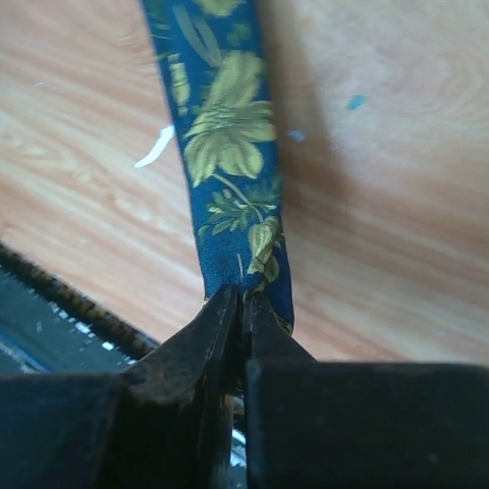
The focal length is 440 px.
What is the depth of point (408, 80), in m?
0.14
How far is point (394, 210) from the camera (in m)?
0.15
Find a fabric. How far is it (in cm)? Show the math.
Pixel: (205, 35)
Edges: (186, 172), (276, 152)
Span in the image = √((276 − 186)² + (172 − 152)²) = 92 px
Real span ≈ 3.4 cm
Distance from the camera = focal length × real span / span in the image = 440 × 3.4 / 92 = 16.3 cm
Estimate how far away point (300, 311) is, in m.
0.19
